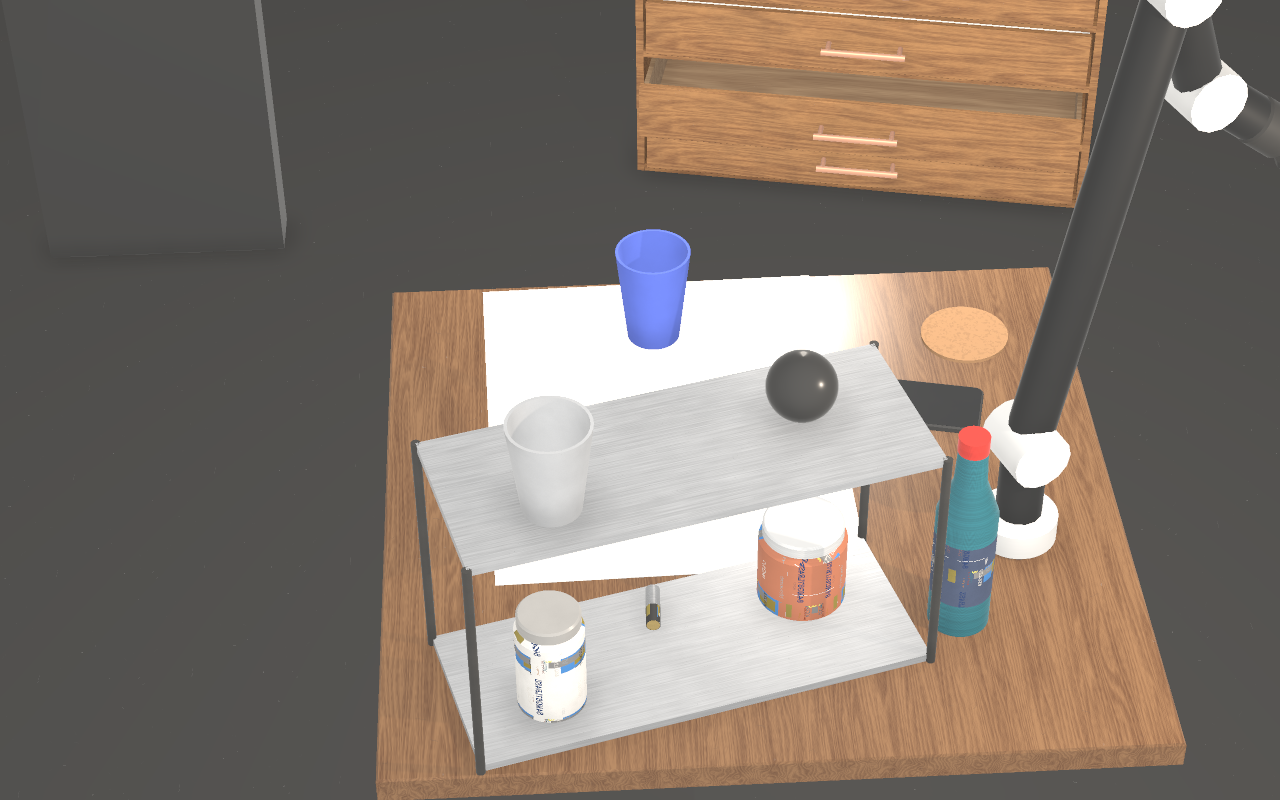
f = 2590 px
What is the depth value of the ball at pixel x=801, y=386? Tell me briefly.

Around 7.6 ft.

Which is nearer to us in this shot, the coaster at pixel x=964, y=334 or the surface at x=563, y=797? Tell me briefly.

That's the coaster at pixel x=964, y=334.

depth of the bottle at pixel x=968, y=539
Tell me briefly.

Around 8.0 ft.

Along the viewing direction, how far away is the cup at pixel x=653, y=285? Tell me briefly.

That's 9.1 ft.

